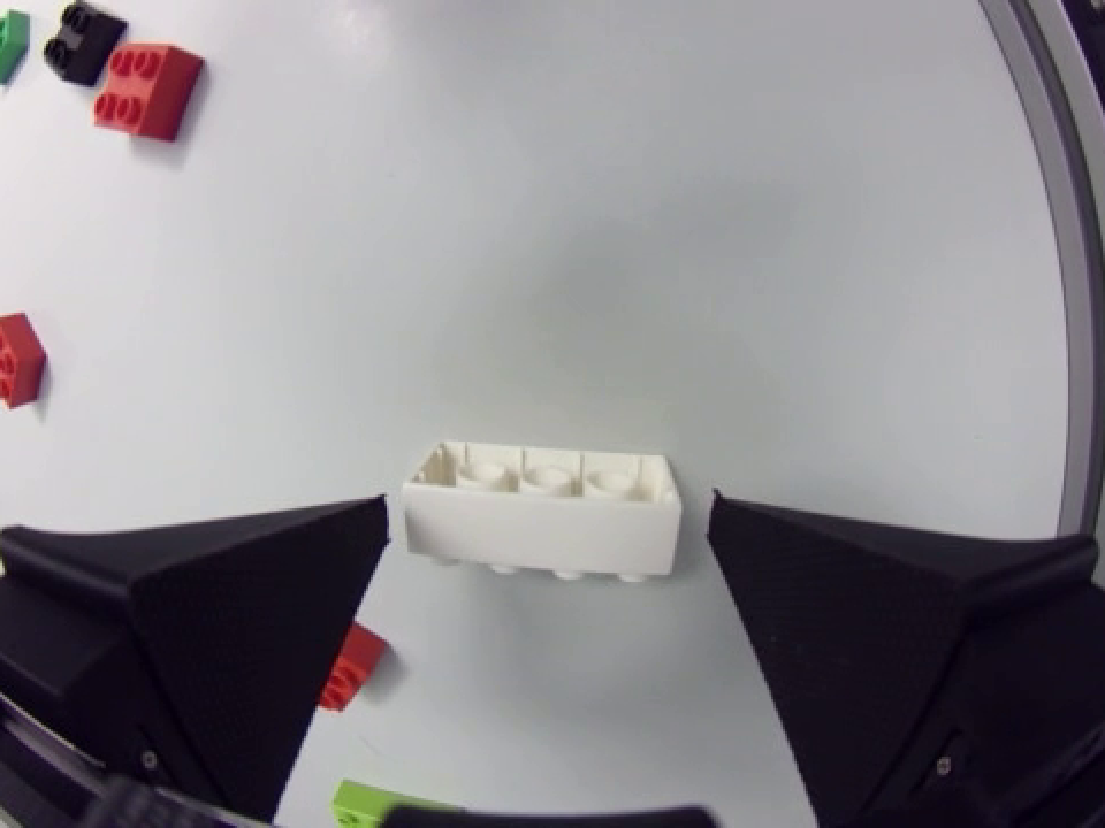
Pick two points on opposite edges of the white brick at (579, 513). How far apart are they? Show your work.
Actual span: about 5.9 cm
Edges: (400, 503), (681, 520)
Span in the image = sqrt((681 - 400)^2 + (520 - 503)^2) = 282 px
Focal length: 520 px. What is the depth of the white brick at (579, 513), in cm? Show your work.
Distance = focal length * actual span / span in the image = 520 * 5.9 / 282 = 10.9 cm
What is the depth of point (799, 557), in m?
0.072
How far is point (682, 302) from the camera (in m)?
0.131
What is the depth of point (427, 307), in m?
0.137
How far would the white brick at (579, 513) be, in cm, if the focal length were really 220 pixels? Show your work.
Distance = focal length * actual span / span in the image = 220 * 5.9 / 282 = 4.6 cm
